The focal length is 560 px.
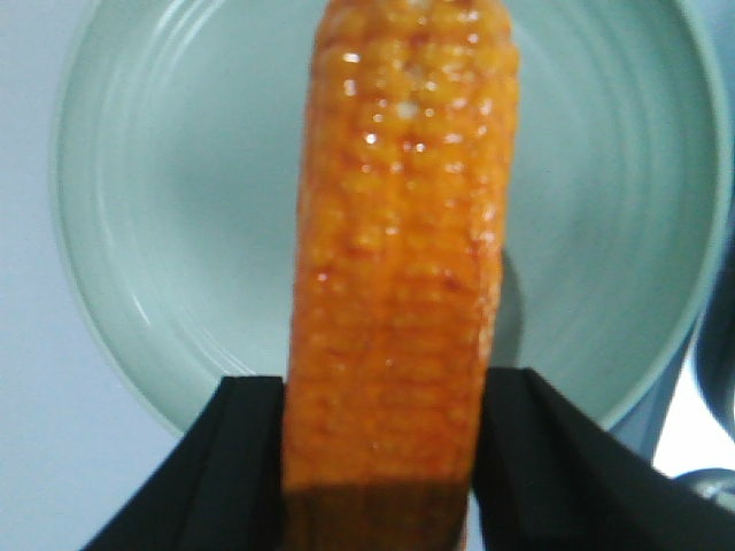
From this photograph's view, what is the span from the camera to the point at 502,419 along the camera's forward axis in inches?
3.73

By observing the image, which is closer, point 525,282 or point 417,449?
point 417,449

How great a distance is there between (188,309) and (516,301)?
0.369 feet

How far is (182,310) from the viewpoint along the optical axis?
0.658 ft

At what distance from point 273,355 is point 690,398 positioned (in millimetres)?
126

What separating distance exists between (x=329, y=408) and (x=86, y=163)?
5.79 inches

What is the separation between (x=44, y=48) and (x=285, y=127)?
0.105 m

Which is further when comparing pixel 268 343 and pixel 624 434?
pixel 268 343

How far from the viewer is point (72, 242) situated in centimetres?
18.8

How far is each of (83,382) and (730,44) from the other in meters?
0.249

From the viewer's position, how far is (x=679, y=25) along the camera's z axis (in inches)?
5.63

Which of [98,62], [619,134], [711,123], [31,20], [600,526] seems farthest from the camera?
[31,20]

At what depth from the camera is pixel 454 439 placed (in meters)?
0.088

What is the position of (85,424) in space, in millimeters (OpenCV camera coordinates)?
(-110, 64, 226)

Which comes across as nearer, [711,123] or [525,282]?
[711,123]

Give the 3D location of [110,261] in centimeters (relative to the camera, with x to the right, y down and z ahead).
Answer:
(-8.7, 0.0, 19.5)

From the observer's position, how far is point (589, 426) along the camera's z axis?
88mm

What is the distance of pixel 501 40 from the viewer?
8.3 centimetres

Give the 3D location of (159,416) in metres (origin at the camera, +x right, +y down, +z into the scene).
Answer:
(-0.067, 0.050, 0.185)

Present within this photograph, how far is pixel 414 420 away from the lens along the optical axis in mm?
86

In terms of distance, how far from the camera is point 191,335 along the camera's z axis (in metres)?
0.199

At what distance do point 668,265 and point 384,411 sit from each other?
0.341 ft

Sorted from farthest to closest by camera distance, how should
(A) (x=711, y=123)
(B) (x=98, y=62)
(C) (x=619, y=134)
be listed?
(B) (x=98, y=62)
(C) (x=619, y=134)
(A) (x=711, y=123)
